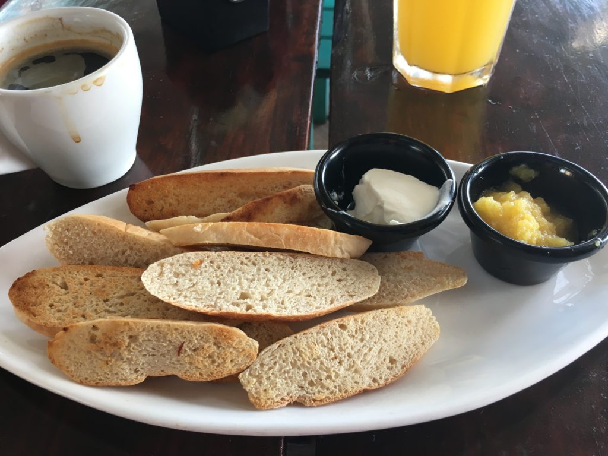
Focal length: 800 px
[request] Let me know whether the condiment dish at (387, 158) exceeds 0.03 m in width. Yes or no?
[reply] Yes
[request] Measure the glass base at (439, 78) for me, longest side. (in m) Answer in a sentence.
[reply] I make the glass base at (439, 78) about 0.061 m.
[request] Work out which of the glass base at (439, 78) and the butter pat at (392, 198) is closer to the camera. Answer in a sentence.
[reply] The butter pat is closest.
